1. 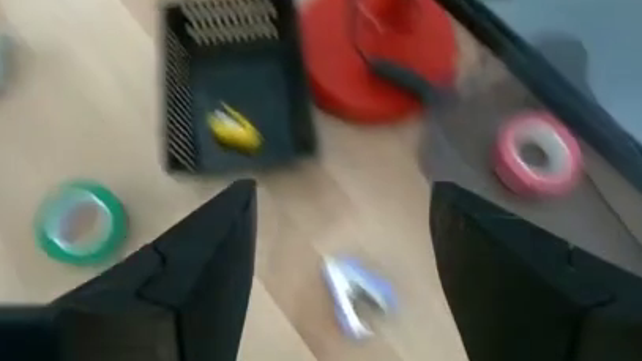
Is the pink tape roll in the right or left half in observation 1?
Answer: right
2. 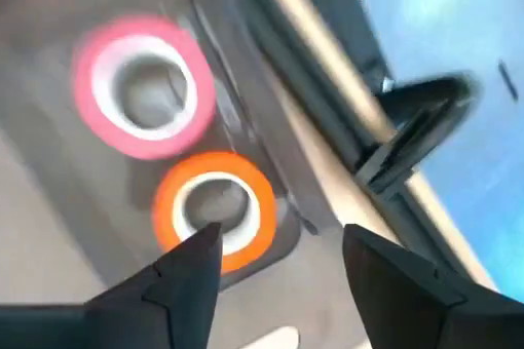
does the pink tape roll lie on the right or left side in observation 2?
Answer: left
